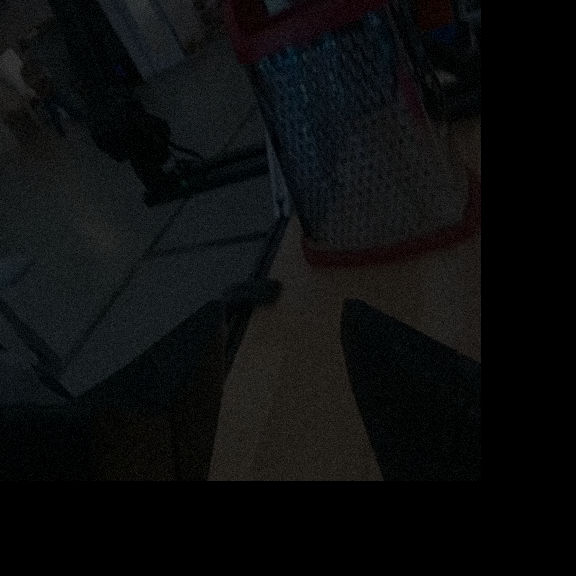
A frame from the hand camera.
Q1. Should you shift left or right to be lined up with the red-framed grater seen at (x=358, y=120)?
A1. Right

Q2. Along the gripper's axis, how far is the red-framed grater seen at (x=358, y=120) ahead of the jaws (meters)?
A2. 0.217 m

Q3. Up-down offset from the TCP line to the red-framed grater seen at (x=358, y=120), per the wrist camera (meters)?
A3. Up by 0.029 m

